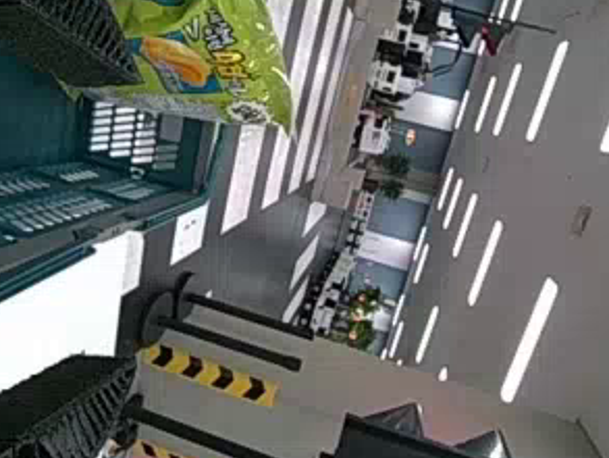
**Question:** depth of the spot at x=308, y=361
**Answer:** 294 centimeters

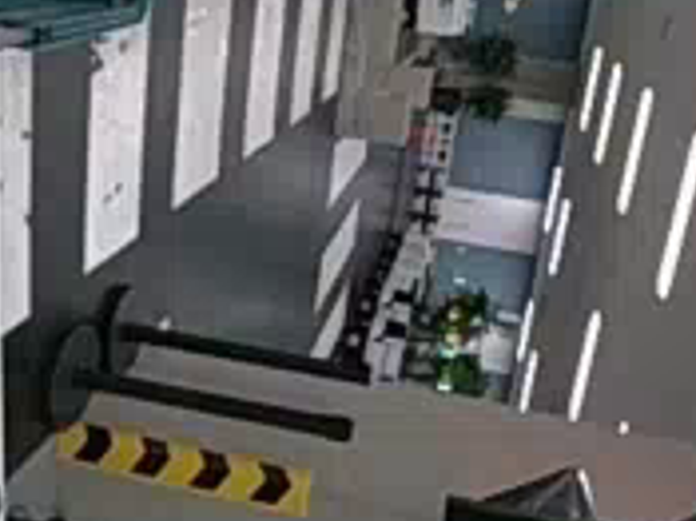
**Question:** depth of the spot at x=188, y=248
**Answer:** 363 centimeters

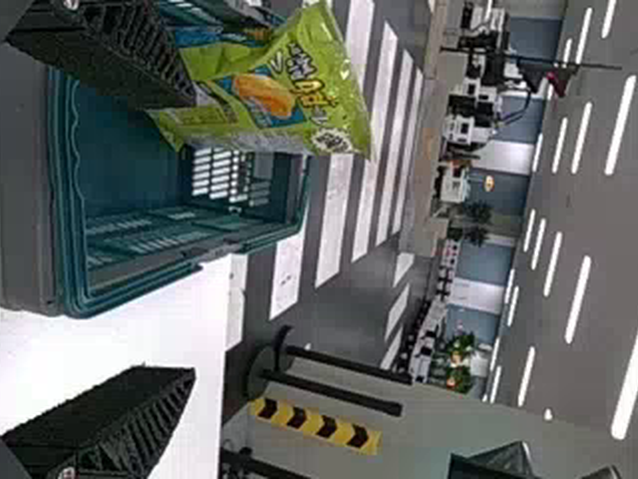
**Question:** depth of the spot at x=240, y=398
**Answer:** 253 centimeters

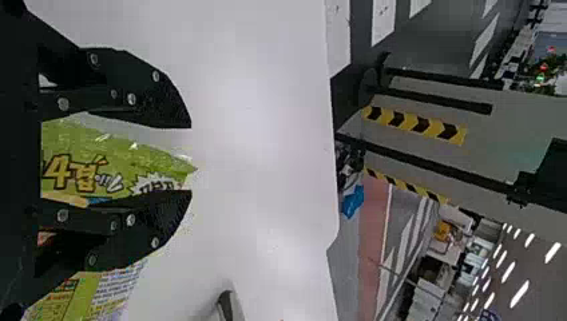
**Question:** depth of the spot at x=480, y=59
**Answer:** 646 centimeters

